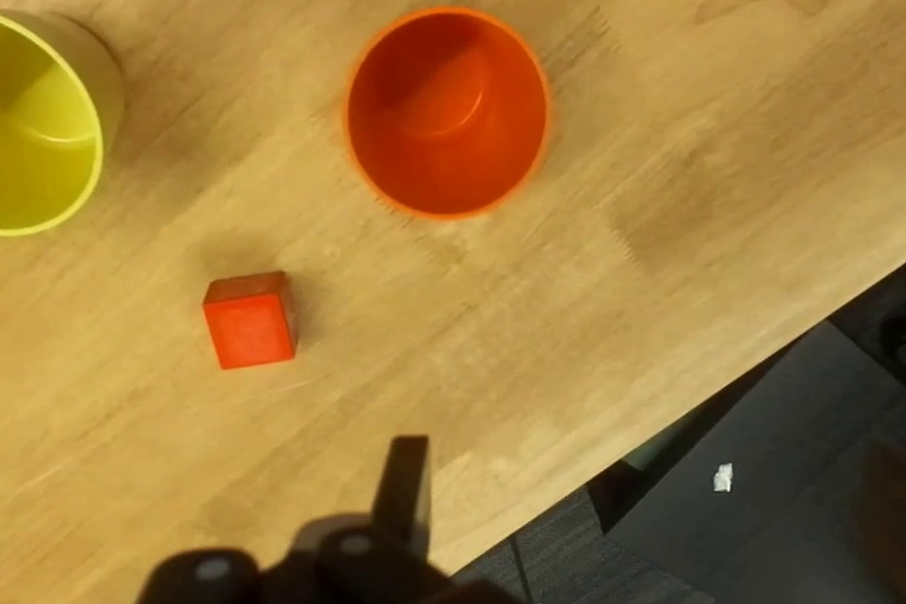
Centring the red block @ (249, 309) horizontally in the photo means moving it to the right.
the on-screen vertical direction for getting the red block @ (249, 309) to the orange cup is up
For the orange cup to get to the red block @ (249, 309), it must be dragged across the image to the left.
